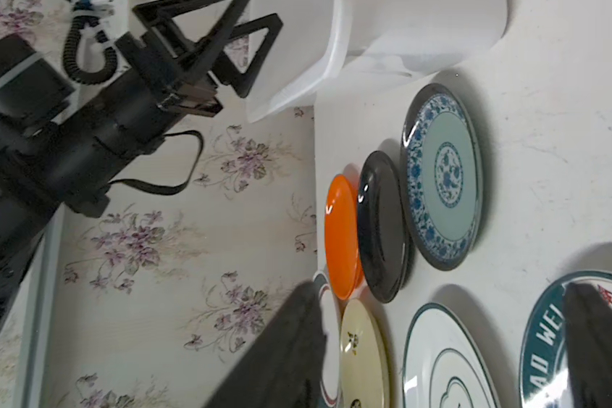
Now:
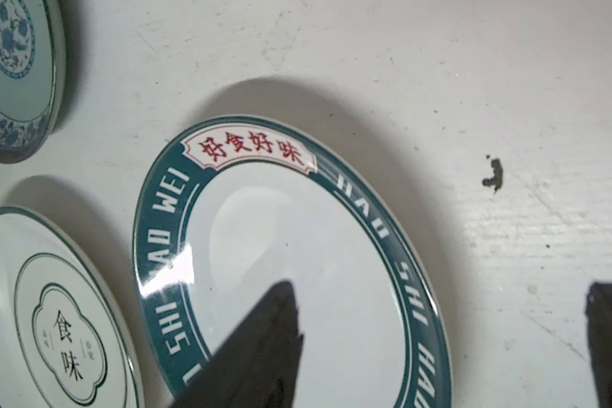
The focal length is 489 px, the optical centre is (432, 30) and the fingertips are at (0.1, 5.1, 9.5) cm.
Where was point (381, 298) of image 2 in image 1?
out of view
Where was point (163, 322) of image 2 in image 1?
out of view
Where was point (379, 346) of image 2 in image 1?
out of view
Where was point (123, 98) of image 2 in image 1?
[517, 236]
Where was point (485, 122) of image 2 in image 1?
out of view
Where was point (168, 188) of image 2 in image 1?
[549, 322]
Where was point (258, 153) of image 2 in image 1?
out of view
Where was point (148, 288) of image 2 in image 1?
[528, 407]
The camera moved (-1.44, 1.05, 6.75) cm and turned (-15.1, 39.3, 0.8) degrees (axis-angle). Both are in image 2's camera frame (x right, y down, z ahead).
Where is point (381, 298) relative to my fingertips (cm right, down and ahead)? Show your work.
Match in image 1: out of view, so can't triangulate
Estimated depth: about 21.8 cm
Right of the camera: about -2.3 cm
Down from the camera: about 11.2 cm
From the fingertips = (right, down, depth) - fingertips = (-2.3, 11.2, 21.8) - (0.1, 5.1, 9.5) = (-2.4, 6.1, 12.3) cm
Between the fingers? no
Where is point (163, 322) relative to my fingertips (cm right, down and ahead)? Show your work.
Match in image 1: out of view, so can't triangulate
Estimated depth: about 26.4 cm
Right of the camera: about -14.6 cm
Down from the camera: about 14.7 cm
From the fingertips = (right, down, depth) - fingertips = (-14.6, 14.7, 26.4) - (0.1, 5.1, 9.5) = (-14.7, 9.6, 16.9) cm
Between the fingers? no
